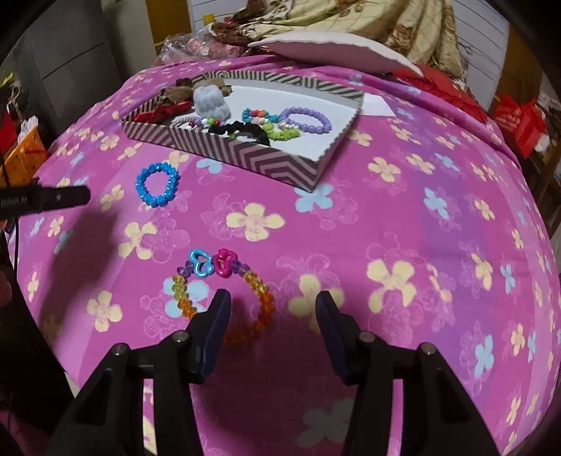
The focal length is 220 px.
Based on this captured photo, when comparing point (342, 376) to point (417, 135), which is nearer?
point (342, 376)

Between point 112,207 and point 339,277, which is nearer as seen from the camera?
point 339,277

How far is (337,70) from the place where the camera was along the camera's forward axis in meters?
0.372

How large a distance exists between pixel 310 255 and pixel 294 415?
0.372ft

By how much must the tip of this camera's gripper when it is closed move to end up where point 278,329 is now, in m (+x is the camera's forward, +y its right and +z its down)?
(0.001, 0.004, 0.021)

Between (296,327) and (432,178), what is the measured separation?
0.241 m

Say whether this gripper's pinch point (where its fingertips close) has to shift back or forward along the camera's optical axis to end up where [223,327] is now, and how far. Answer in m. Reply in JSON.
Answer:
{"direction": "back", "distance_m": 0.030}

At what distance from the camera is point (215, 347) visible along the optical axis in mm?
83

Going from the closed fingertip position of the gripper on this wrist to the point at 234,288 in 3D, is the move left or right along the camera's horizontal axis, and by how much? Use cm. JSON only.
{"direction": "left", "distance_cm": 2.6}

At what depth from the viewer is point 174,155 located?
0.233 meters

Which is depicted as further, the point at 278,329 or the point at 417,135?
the point at 417,135

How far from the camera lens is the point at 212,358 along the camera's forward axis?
0.251ft

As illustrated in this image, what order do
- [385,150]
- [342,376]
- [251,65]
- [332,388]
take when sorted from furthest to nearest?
[251,65]
[385,150]
[332,388]
[342,376]

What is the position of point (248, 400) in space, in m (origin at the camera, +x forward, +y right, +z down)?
(0.106, -0.014, 0.100)

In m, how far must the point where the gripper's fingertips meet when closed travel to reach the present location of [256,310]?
0.017

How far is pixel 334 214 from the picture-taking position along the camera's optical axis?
0.176 meters

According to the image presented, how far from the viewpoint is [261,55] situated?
492mm

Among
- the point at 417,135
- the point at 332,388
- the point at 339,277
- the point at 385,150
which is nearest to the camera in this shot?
the point at 332,388

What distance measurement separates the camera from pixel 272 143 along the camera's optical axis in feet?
0.757

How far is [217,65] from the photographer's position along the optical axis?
49.4cm

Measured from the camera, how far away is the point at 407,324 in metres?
0.125

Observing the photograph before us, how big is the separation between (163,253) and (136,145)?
0.223 metres

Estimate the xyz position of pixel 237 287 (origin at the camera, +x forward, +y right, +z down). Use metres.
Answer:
(0.146, -0.023, 0.033)

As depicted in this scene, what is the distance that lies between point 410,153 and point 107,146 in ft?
1.594

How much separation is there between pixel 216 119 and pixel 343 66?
0.418 metres

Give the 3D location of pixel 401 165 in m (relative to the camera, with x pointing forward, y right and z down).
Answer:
(0.214, 0.159, -0.090)

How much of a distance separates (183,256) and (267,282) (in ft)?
0.231
